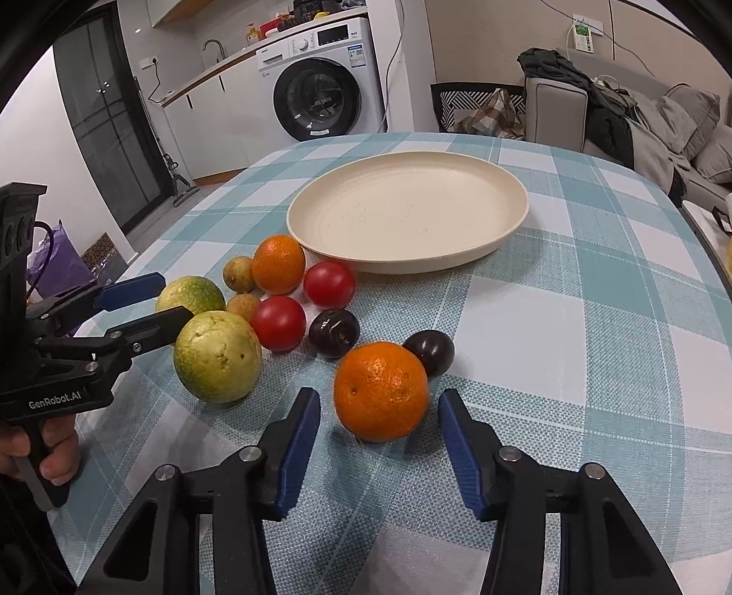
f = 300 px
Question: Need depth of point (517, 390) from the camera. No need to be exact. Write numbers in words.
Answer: twelve centimetres

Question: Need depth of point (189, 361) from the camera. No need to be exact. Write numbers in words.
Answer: twelve centimetres

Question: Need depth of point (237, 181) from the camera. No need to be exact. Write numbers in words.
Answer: forty-four centimetres

